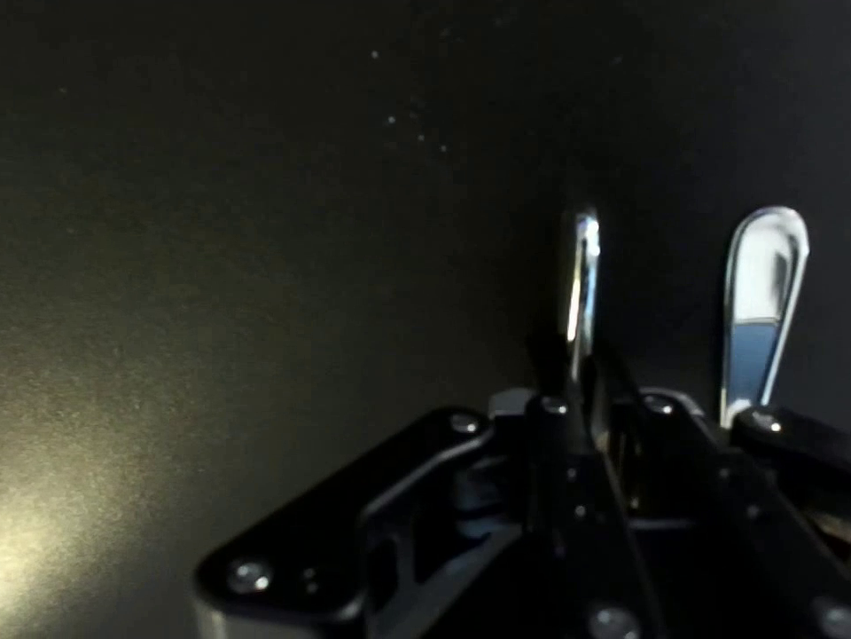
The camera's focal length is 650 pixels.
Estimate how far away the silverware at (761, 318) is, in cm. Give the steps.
Physical size ≈ 1.7 cm
Edge pixels: (724, 309), (789, 326)
Apparent size = √((789 - 724)² + (326 - 309)²) = 67 px
Depth = focal length · physical size / apparent size = 650 · 1.7 / 67 = 16.5 cm
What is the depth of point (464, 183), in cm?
16.9
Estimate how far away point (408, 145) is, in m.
0.169
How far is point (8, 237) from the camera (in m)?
0.195
